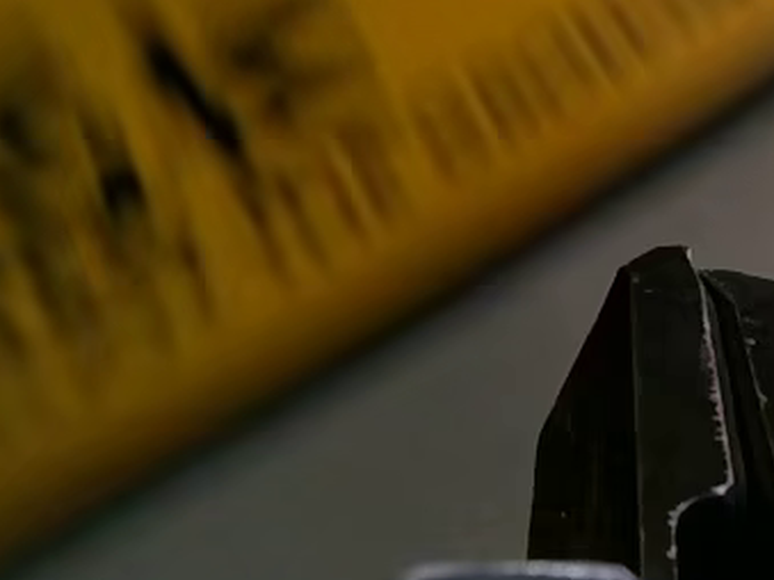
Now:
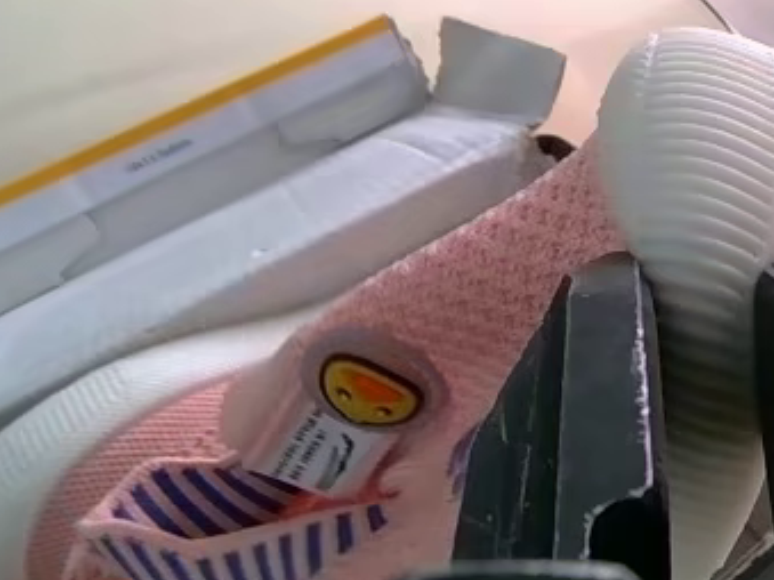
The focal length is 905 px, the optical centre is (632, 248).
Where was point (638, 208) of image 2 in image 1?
moved
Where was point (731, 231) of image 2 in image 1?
moved
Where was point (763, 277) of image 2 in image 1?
on the gripper
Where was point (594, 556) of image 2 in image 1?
on the gripper
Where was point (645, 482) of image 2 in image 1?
on the gripper
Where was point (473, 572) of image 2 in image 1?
on the gripper
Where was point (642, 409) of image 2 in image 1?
on the gripper
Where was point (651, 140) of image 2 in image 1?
moved
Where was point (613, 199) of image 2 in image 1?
moved
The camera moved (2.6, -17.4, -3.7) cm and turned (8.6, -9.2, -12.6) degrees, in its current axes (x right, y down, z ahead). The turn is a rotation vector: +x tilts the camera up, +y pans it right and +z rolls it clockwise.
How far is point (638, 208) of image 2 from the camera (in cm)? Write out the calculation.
Match in image 1: it moved, so can't triangulate
Depth by eye ≈ 9.8 cm
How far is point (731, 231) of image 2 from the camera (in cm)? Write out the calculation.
Match in image 1: it moved, so can't triangulate
Depth by eye ≈ 9.5 cm
